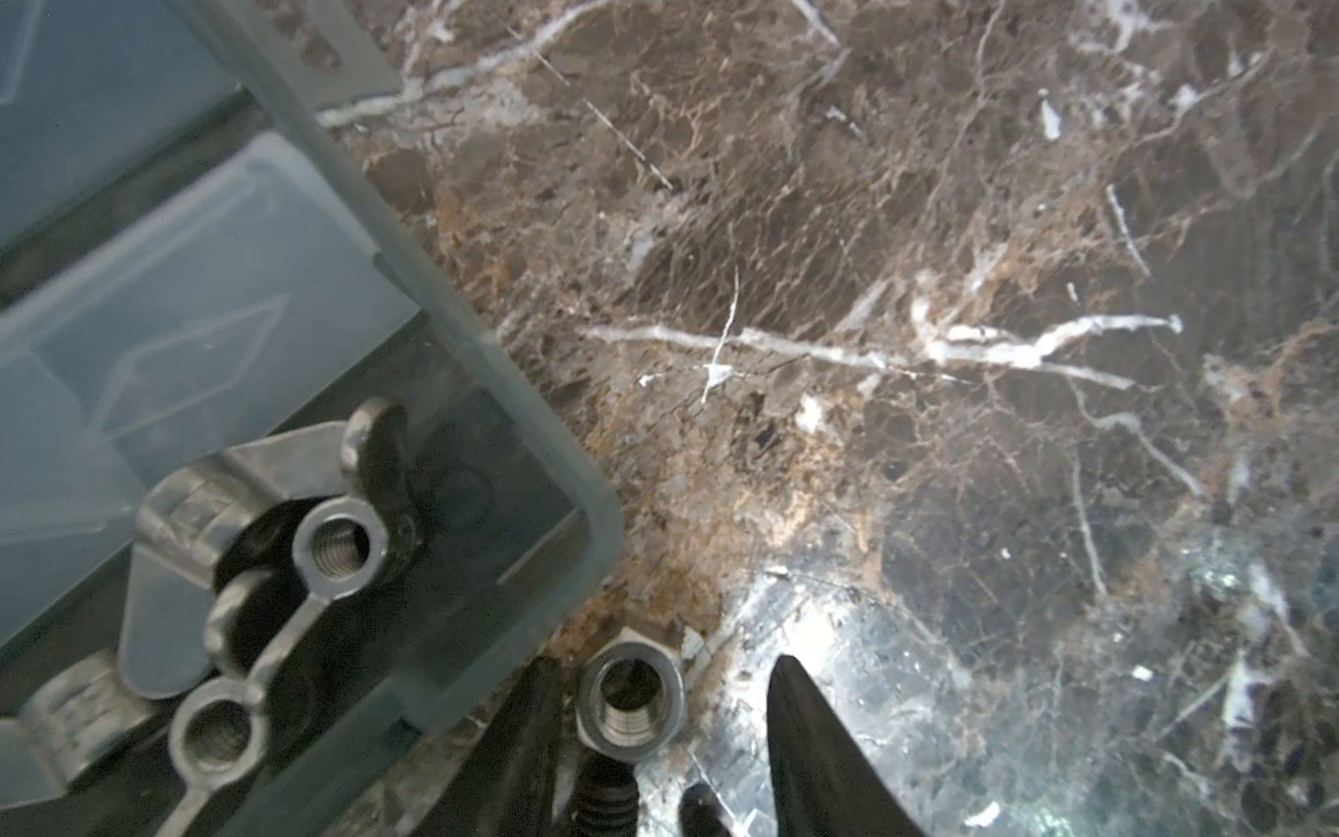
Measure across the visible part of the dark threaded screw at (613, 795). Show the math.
True size ≈ 1.4 cm
Opposite edges: (573, 793), (639, 797)
Size in pixels = √((639 - 573)² + (797 - 793)²) = 66 px
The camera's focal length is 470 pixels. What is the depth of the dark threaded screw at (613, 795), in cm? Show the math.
Distance from the camera = focal length × true size / size in pixels = 470 × 1.4 / 66 = 10.0 cm
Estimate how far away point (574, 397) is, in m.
0.117
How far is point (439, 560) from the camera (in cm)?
10.9
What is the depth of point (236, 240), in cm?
6.3
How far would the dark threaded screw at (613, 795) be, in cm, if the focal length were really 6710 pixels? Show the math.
Distance from the camera = focal length × true size / size in pixels = 6710 × 1.4 / 66 = 142.3 cm
